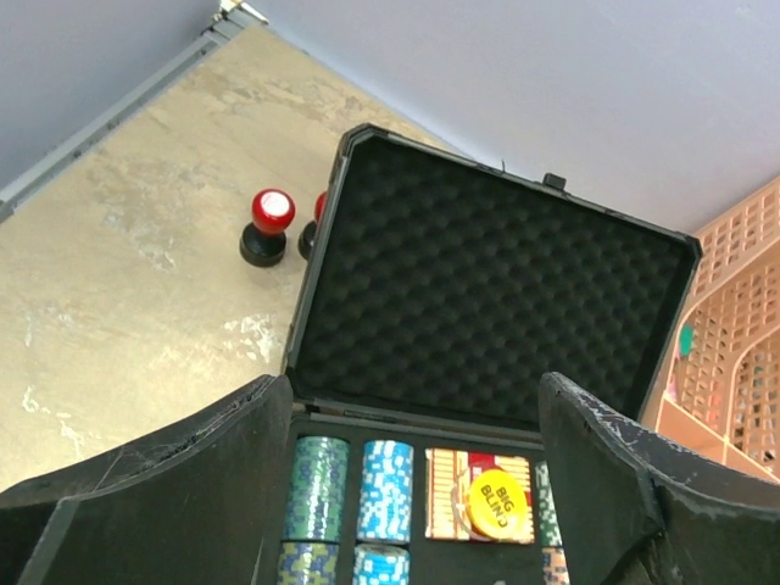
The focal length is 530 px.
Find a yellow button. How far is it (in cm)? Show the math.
Pixel: (499, 508)
Edge pixels: (497, 469), (497, 539)
Span in pixels = 539 - 469 = 70 px
Real span: about 5.0 cm
Distance = focal length * real span / span in pixels = 530 * 5.0 / 70 = 37.9 cm
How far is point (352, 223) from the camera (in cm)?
38.9
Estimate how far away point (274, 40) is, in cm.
62.7
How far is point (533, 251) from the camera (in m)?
0.443
